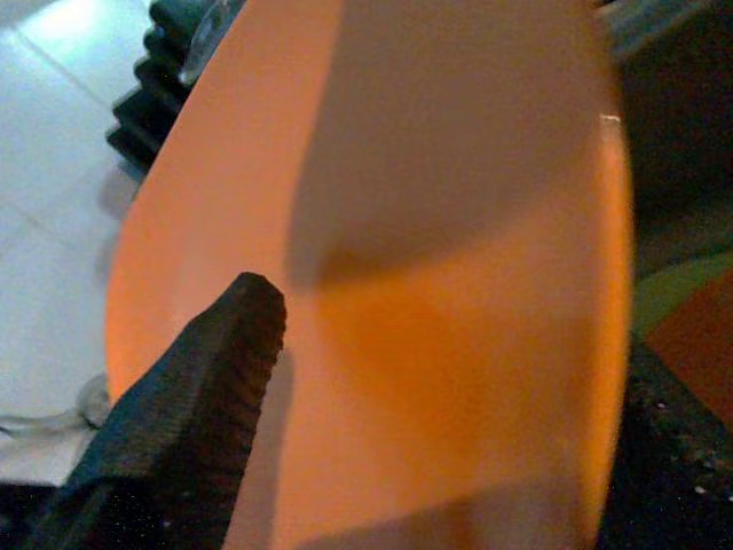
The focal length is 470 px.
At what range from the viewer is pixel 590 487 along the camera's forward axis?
6.0 cm

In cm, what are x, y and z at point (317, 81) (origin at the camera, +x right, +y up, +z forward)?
(-1.6, 6.0, 14.7)

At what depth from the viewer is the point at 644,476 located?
2.46 inches

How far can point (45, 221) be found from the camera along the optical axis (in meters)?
0.806

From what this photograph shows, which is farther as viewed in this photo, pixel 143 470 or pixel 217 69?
pixel 217 69

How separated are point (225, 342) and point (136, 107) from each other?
848mm

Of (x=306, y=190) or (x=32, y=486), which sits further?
(x=306, y=190)

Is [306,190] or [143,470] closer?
[143,470]

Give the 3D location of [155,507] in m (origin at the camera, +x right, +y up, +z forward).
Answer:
(-0.026, -0.029, 0.056)

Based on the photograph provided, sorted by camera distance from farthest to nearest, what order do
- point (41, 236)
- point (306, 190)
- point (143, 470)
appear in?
point (41, 236)
point (306, 190)
point (143, 470)

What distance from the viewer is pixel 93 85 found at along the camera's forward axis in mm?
880

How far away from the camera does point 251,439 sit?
78 mm

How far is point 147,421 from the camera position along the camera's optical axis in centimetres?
6.0

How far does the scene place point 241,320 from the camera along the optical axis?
83 millimetres

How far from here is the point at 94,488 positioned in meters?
0.055

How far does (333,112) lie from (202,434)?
10.7 centimetres

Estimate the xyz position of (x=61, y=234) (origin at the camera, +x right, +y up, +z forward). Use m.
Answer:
(-0.549, 0.061, 0.812)

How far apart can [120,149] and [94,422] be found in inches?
18.66

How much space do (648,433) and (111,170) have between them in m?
0.986

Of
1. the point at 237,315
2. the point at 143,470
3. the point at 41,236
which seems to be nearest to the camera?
the point at 143,470

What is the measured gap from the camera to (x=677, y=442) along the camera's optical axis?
0.061 meters

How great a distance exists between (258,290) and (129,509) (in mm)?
48
